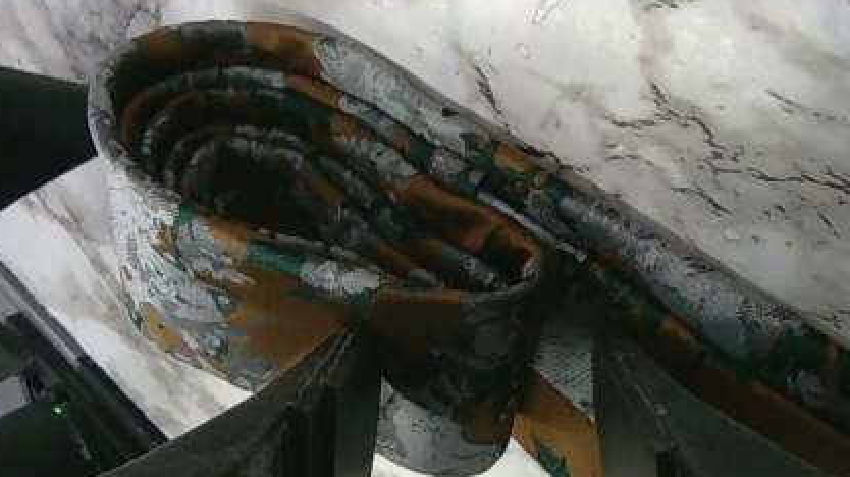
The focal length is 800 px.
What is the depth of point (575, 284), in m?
0.15
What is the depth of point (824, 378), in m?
0.12
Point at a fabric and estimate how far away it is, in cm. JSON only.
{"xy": [300, 196], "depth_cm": 17.5}
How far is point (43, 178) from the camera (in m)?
0.25
